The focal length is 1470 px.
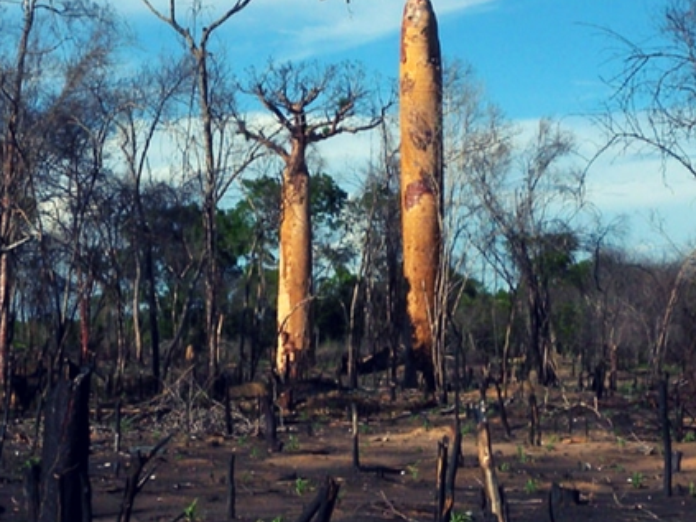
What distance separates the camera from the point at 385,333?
1093 inches

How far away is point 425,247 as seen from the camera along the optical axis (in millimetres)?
24231

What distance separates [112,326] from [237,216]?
15.0 meters

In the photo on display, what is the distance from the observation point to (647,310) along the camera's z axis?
1255 inches

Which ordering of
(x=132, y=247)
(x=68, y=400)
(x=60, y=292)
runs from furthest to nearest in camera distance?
(x=132, y=247), (x=60, y=292), (x=68, y=400)

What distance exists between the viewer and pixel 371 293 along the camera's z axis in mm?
28747

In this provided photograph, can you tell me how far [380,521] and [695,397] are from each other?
9887 millimetres

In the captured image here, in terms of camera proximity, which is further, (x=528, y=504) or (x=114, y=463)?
(x=114, y=463)

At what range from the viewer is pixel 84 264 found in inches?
814

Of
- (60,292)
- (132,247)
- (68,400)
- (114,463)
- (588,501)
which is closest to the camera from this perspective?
(68,400)

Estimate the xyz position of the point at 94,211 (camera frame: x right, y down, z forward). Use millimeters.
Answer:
(-3807, -740, 22029)

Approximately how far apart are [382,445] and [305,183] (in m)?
10.3

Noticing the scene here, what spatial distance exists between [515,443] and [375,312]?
53.0 feet

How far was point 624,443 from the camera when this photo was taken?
15.5m

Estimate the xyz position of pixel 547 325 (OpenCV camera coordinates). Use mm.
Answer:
(2885, 934, 21527)

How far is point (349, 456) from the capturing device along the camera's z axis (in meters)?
14.9

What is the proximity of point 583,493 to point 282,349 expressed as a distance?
1390cm

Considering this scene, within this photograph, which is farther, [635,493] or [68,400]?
[635,493]

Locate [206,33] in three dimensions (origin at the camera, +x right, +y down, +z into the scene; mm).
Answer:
(-2141, -3427, 22231)

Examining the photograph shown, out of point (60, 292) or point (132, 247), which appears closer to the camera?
point (60, 292)

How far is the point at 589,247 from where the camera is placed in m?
30.4

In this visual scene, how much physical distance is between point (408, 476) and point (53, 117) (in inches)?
446

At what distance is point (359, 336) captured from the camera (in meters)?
30.7
